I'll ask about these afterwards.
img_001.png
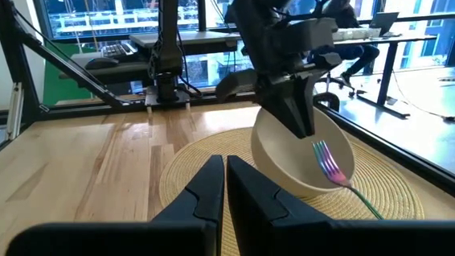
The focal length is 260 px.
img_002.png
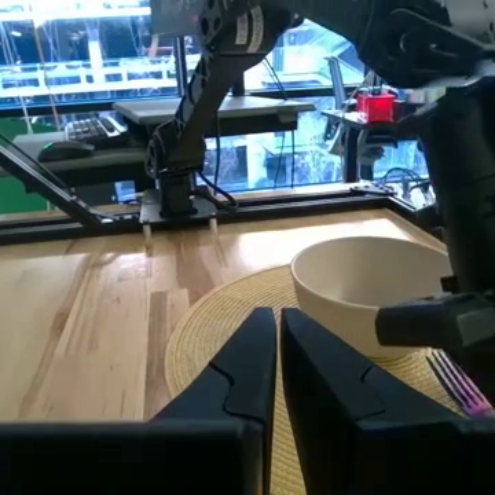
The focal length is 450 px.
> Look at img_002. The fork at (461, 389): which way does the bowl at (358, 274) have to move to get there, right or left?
right
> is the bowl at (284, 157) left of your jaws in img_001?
nope
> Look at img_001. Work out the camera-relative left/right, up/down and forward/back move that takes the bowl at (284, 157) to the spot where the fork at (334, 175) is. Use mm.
42 mm right, 13 mm down, 70 mm back
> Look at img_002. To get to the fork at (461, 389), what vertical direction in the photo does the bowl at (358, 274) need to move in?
down
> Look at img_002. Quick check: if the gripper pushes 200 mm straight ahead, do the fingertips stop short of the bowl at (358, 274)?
yep
